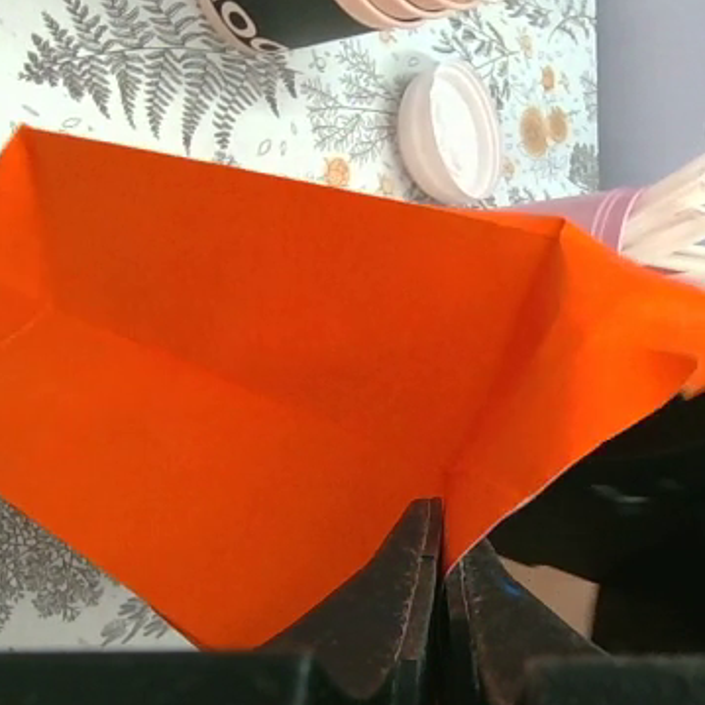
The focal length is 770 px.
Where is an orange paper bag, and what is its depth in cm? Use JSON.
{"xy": [215, 370], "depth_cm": 22.0}
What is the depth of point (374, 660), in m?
0.075
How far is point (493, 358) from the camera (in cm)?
17.3
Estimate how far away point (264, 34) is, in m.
0.390
